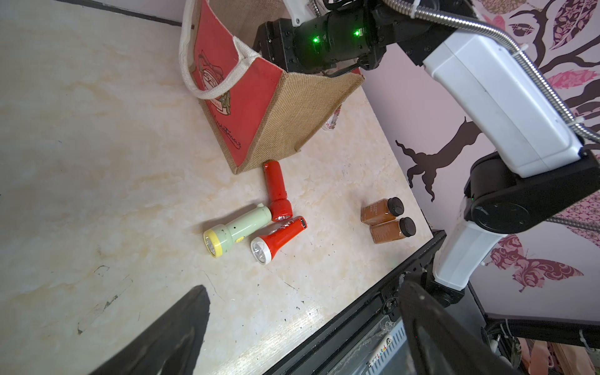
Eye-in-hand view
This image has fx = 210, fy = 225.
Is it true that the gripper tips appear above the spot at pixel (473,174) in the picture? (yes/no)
No.
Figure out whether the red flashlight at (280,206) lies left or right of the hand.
left
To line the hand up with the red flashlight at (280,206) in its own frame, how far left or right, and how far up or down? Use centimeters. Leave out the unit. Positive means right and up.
[-4.4, -14.5]
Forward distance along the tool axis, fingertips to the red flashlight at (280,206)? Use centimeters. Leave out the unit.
29.0
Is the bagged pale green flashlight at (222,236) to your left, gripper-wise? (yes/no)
Yes.
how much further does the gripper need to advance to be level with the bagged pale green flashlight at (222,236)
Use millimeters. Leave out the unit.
201
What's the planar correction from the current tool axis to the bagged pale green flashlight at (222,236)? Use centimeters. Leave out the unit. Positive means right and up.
[-13.0, -14.0]
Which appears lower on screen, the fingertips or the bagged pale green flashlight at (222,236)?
The fingertips.
